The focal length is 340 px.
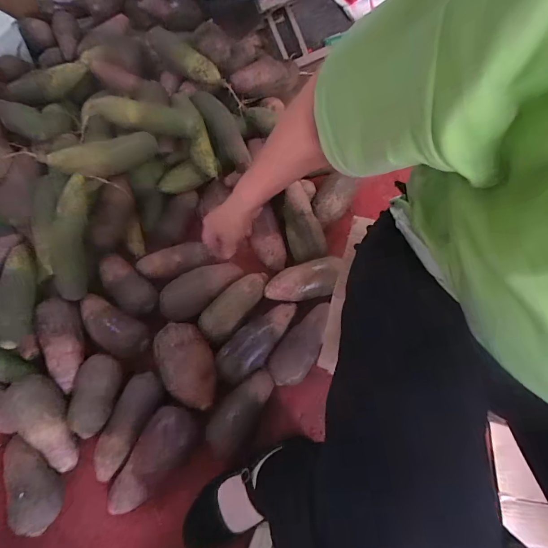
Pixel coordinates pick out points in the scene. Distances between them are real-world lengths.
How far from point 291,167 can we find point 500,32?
0.269 m

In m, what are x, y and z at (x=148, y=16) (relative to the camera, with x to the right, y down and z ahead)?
(-0.372, -0.760, 1.010)

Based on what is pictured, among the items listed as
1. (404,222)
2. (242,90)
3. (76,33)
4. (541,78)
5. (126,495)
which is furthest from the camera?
(76,33)

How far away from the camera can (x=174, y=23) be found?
1062 mm

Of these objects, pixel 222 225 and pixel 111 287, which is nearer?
pixel 222 225

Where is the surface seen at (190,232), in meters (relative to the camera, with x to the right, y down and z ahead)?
(-0.203, -0.102, 0.832)

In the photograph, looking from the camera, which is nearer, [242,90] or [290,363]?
[290,363]

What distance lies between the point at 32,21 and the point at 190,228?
0.846 m

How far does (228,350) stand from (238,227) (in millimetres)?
250

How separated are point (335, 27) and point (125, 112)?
1.020m

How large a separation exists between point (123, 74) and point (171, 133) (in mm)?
209

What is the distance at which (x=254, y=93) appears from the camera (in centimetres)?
83.3

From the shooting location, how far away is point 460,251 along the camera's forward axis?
244mm

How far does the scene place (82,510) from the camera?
0.594 meters

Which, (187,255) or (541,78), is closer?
(541,78)

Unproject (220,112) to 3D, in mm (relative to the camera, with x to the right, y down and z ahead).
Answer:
(-128, -385, 816)

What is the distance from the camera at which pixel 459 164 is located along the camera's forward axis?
184 mm

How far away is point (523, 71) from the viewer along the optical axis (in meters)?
0.151

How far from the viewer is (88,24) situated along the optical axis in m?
1.011

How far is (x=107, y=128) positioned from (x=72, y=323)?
0.384 m

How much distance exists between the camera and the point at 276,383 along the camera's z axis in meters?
0.606

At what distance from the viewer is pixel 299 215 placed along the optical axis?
711 millimetres

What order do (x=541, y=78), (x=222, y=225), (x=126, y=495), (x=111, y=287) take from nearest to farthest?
(x=541, y=78) < (x=222, y=225) < (x=126, y=495) < (x=111, y=287)
